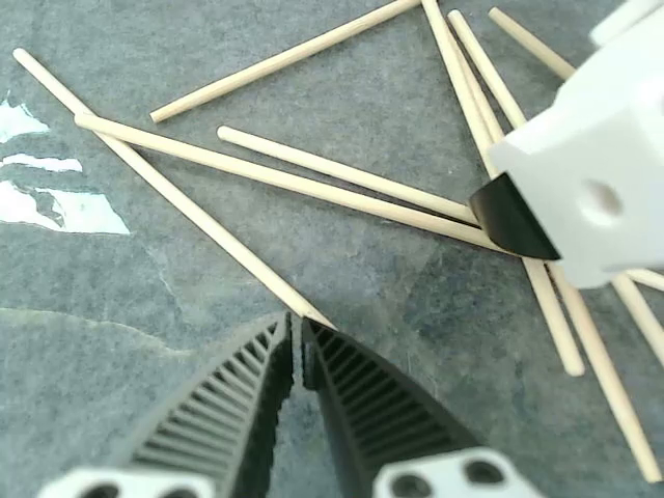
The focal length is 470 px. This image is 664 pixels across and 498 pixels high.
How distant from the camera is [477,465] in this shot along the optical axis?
0.07 meters

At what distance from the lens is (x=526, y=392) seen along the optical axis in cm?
15.5

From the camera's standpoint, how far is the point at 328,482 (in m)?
0.14

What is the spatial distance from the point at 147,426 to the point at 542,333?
5.16 inches

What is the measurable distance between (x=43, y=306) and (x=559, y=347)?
0.585 feet

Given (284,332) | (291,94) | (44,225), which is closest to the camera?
(284,332)

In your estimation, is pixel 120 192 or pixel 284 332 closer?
pixel 284 332

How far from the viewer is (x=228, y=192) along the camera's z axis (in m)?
0.18

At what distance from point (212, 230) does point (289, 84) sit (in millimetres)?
74

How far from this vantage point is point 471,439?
0.08 m

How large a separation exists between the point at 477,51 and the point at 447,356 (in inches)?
5.19

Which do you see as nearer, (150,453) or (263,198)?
(150,453)

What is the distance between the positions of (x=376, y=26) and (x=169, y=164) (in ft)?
0.36

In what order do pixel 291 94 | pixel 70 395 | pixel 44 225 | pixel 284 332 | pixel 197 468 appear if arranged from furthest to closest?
pixel 291 94, pixel 44 225, pixel 70 395, pixel 284 332, pixel 197 468

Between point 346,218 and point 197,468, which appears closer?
point 197,468

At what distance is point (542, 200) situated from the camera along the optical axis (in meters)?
0.11

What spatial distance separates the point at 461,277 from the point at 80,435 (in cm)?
13.7

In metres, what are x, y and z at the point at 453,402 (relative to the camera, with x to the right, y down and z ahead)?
(0.040, 0.050, 0.153)

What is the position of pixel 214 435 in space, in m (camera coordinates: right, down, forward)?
(-0.020, 0.033, 0.082)

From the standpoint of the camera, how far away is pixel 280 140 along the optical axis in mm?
189

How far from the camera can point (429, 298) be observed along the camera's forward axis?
0.17m

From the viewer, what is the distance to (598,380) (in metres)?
0.16

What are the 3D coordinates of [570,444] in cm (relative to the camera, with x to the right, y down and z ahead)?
(7.6, 6.2, 14.9)
